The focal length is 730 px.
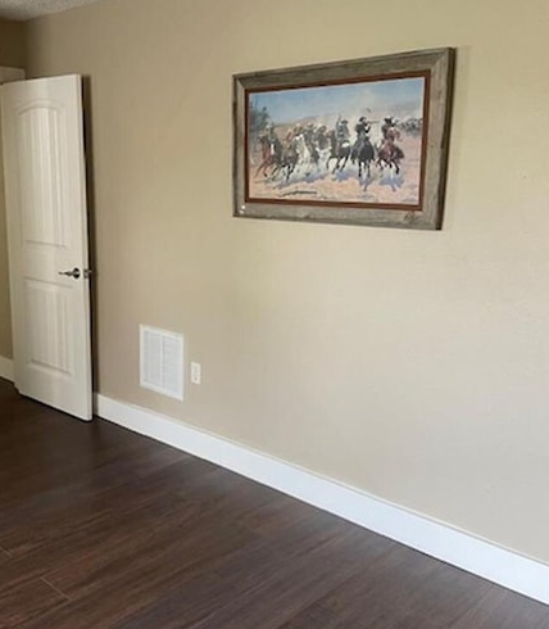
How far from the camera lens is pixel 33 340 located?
15.3ft

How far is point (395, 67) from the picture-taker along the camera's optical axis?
9.00 ft

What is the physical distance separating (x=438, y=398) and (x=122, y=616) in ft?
4.58

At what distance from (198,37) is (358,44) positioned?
97 centimetres

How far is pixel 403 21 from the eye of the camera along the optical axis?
2.73 meters

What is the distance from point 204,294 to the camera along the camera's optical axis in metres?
3.70

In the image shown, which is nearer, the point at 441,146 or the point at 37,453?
the point at 441,146

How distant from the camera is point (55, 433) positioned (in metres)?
4.18

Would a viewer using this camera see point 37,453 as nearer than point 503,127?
No

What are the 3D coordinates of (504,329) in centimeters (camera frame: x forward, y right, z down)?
(261, 82, 5)

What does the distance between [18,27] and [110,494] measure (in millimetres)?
2965

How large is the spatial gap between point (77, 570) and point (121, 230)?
1960 millimetres

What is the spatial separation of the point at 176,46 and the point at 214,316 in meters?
1.36

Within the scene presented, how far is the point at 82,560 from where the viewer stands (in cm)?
286

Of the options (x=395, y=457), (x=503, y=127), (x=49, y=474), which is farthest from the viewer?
(x=49, y=474)

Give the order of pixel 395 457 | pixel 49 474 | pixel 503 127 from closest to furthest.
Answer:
1. pixel 503 127
2. pixel 395 457
3. pixel 49 474

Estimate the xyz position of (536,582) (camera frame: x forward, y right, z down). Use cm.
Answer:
(264, 93, 95)

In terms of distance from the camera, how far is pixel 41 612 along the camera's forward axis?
2522 mm

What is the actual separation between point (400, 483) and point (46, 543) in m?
1.47

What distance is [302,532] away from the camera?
310cm

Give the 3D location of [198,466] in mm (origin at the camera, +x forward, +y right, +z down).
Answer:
(3732, -390, 774)

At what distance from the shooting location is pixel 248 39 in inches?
129

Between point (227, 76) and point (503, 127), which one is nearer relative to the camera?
point (503, 127)
